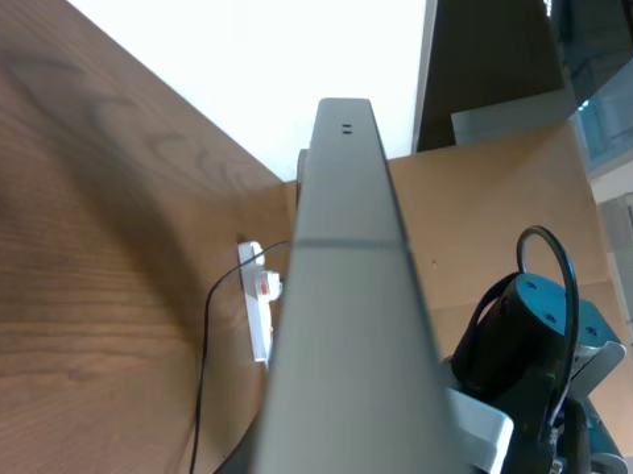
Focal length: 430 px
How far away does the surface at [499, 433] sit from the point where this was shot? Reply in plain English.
In this image, the depth of the surface at [499, 433] is roughly 15.0 cm.
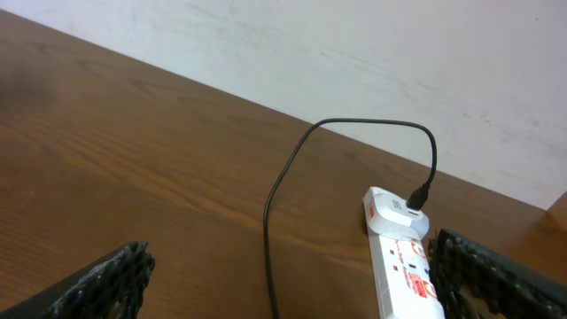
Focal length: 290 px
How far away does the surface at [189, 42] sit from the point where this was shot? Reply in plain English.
In this image, the depth of the surface at [189, 42] is roughly 58.5 cm.
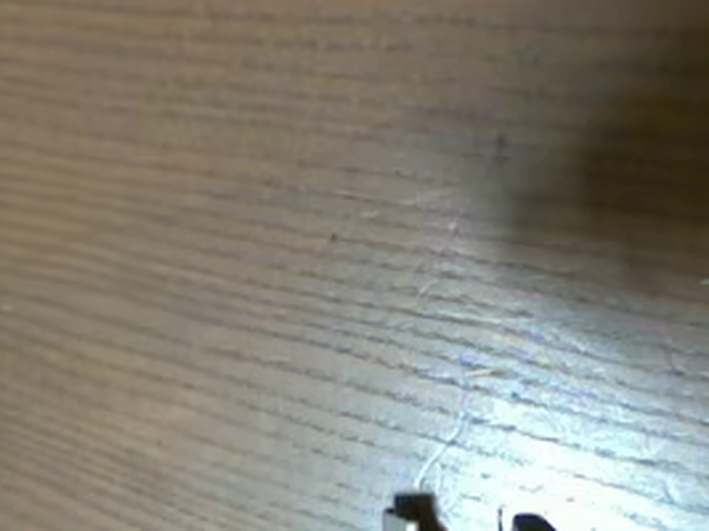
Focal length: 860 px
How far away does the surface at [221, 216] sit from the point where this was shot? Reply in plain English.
In this image, the depth of the surface at [221, 216] is roughly 16.2 cm.
